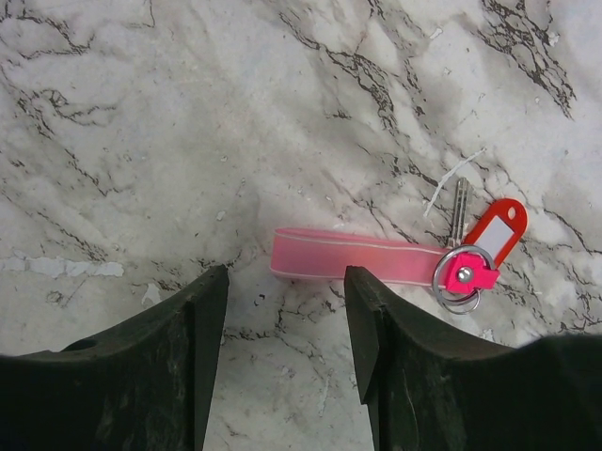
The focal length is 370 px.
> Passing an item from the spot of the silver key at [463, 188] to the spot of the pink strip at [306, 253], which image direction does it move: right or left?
Left.
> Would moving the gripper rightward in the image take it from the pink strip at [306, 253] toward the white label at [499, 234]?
Yes.
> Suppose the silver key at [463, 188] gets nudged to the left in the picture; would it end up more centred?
Yes.
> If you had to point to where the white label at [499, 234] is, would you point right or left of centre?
Right.
